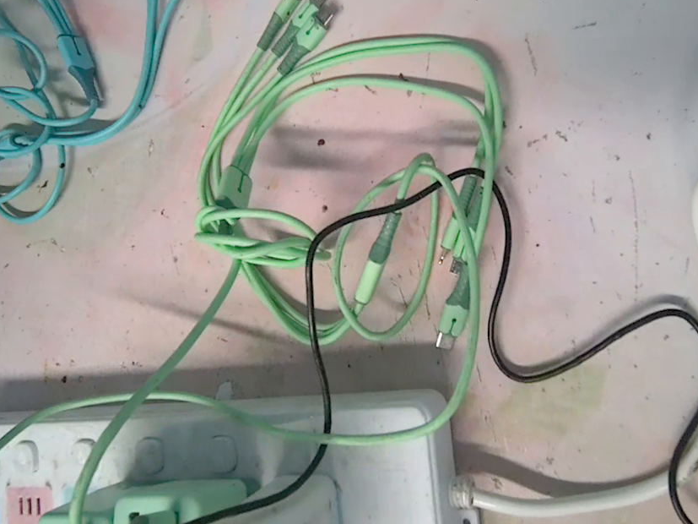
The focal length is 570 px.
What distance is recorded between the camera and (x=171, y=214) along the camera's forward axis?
0.331 m

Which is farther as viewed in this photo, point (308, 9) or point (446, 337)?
point (308, 9)

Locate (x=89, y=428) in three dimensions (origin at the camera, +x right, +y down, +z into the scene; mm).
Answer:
(-131, 79, 309)

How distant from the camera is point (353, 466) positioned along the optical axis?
0.804ft

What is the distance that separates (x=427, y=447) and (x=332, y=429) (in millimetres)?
42

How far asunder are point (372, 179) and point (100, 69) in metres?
0.193

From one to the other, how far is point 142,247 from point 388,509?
0.197 m

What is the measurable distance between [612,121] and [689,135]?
3.0 cm

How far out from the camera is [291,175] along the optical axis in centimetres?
29.9

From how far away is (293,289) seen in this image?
29.7 centimetres

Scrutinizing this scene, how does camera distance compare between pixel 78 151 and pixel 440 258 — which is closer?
pixel 440 258

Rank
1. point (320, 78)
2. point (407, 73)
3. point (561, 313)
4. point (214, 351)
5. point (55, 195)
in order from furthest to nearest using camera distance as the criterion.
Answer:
point (55, 195)
point (214, 351)
point (320, 78)
point (407, 73)
point (561, 313)

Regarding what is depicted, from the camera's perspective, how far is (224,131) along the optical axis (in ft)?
1.010

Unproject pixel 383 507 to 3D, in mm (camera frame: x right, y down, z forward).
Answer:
(16, 95, 239)

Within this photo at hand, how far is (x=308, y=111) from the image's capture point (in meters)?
0.295

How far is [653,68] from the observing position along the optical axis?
8.85 inches

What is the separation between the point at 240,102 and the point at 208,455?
167mm

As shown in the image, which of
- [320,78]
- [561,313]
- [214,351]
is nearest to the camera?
[561,313]

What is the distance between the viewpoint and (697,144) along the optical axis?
21.7 cm

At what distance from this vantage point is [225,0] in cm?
31.9

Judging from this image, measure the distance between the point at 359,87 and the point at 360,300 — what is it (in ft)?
0.336

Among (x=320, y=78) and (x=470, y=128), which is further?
(x=320, y=78)

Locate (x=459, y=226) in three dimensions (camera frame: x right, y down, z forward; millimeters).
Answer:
(49, -14, 243)
